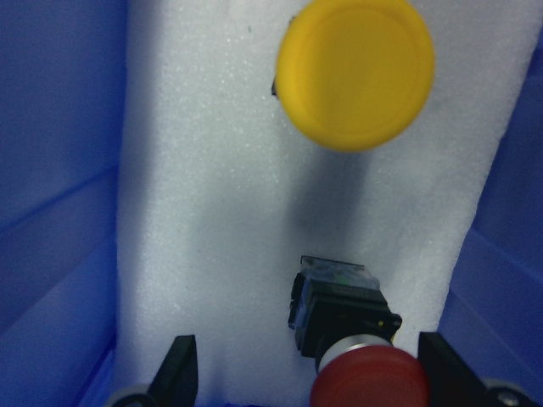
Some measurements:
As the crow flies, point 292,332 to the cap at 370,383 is 3.6 in.
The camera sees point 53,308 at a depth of 5.8 in.
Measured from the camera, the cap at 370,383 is 4.6 in away.
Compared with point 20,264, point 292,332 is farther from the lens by 3.3 in.
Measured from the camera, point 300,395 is 8.5 in away.
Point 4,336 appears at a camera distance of 4.7 in.
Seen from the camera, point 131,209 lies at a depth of 7.3 in.
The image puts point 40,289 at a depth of 5.3 in.
